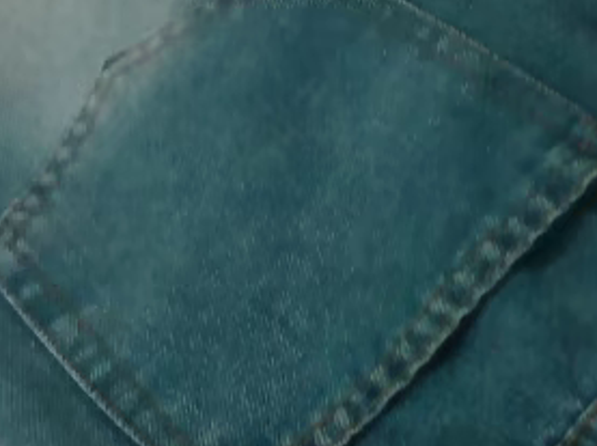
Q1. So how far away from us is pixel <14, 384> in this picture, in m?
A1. It's 0.313 m away.

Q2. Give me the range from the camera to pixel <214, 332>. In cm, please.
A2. Its depth is about 29.6 cm.

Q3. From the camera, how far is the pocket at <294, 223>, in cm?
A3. 30.3 cm or so.

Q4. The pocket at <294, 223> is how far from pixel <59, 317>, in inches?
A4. 2.4 in

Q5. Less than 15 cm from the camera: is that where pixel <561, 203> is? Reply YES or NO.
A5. NO

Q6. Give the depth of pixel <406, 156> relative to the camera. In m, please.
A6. Roughly 0.300 m from the viewpoint.

